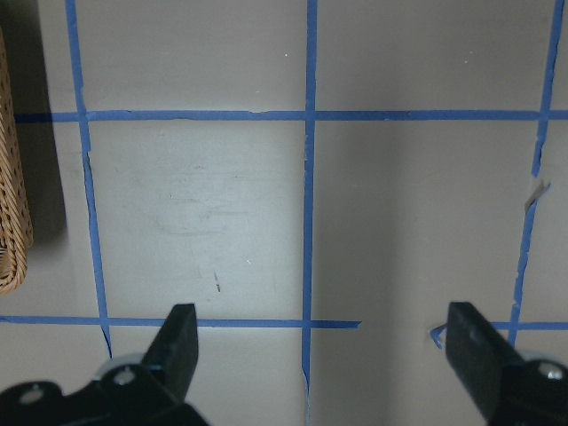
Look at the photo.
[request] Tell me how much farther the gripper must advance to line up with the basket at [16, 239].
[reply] 23 cm along the approach axis.
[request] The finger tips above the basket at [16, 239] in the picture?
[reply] No.
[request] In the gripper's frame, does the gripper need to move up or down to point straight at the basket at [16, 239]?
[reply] Go down.
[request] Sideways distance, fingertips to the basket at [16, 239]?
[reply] Estimate: 28 cm to the left.
